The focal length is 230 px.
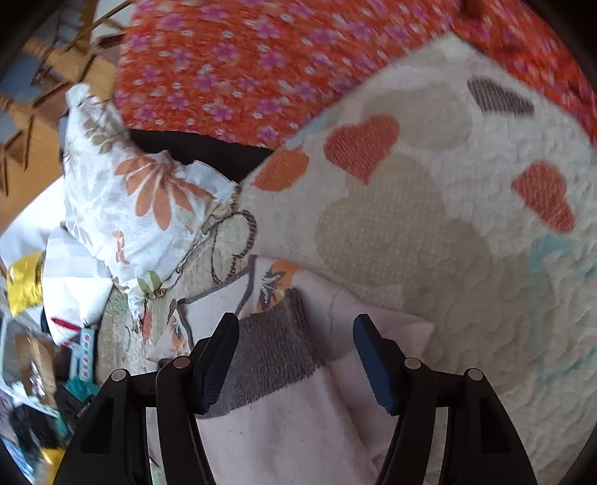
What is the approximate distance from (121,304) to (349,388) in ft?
2.73

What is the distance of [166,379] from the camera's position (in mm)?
62

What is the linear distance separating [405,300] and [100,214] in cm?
47.6

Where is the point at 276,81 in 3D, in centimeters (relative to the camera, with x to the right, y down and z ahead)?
(-2.6, -24.9, 25.8)

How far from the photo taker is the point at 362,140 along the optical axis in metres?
0.20

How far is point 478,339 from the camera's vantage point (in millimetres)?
99

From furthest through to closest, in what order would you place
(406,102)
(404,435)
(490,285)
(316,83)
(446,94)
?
(316,83) → (406,102) → (446,94) → (490,285) → (404,435)

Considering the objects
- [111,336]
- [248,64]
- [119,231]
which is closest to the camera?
[248,64]

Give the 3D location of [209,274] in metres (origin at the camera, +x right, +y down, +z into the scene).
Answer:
(-0.119, 0.024, 0.308)

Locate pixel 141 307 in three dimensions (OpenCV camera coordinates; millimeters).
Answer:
(-377, 124, 464)

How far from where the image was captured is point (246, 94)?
0.886 feet

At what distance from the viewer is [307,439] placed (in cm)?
10.6

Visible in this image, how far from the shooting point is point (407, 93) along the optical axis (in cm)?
18.5

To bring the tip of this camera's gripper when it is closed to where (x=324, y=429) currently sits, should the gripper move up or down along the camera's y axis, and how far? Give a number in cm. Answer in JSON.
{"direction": "down", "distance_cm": 6.3}

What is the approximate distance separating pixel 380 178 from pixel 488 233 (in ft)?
0.33

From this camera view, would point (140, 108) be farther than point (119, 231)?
No

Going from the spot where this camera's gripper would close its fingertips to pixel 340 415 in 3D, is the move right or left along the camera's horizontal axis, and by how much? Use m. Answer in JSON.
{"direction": "right", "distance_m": 0.025}

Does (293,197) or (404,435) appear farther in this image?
(293,197)

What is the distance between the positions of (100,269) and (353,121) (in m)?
0.83

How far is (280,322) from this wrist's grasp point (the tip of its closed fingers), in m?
0.04

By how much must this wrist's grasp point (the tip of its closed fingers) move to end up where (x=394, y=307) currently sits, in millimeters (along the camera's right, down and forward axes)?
(66, -2, 12)

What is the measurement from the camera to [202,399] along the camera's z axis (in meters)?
0.06

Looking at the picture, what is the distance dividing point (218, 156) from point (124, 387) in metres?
0.36

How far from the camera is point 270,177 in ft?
0.96

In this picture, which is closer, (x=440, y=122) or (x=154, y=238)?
(x=440, y=122)

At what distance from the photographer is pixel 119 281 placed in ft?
1.42

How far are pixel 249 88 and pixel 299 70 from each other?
7.6 centimetres
